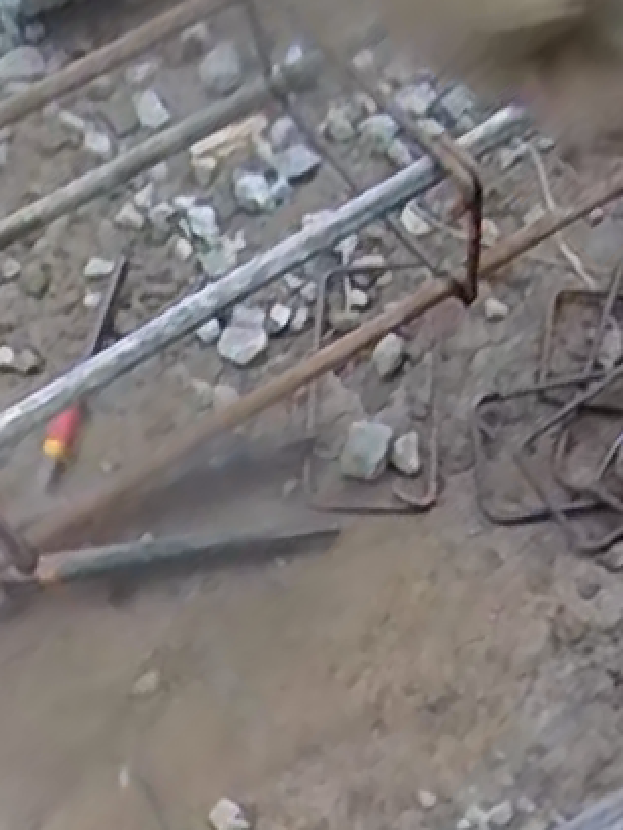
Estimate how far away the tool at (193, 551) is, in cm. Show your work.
Edge pixels: (4, 576), (340, 528)
Real size across the line of sight ≈ 17.9 cm
Apparent size = √((340 − 4)² + (576 − 528)²) = 339 px
Focal length ≈ 1240 px
Depth = focal length × real size / apparent size = 1240 × 17.9 / 339 = 65.5 cm
